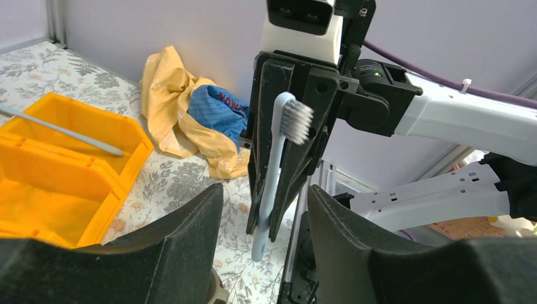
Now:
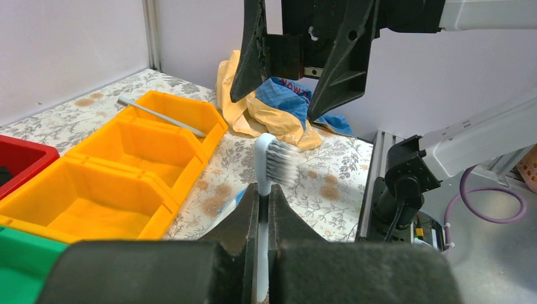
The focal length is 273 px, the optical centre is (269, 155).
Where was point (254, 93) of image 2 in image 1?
[187, 105]
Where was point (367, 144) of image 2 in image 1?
hidden
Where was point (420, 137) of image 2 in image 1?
[351, 197]
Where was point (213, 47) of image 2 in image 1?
[140, 34]
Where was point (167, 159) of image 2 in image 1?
[72, 190]
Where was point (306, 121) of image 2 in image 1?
[241, 142]
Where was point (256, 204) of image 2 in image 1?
on the gripper
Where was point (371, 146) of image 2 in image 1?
hidden
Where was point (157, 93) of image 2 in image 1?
[60, 97]
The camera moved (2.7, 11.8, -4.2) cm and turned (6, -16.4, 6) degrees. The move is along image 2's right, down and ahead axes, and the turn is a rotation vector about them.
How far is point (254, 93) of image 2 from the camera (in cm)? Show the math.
In image 1: (187, 105)
Lens distortion: small
With the camera's turn undone = (187, 105) rotated by (-6, 16.4, -6) degrees = (265, 140)
Shift in y = 140 - 93 = 47 px
Pixels from centre = 140 - 155 = -15 px
Depth = (focal length * move down - pixels from centre * move ahead) / shift = (273 * 11.8 - (-15) * (-4.2)) / 47 = (3221.4 - 63) / 47 = 3158.4 / 47 = 67.2 cm
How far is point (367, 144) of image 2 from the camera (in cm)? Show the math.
In image 1: hidden, so can't triangulate
Depth by eye: about 68.1 cm
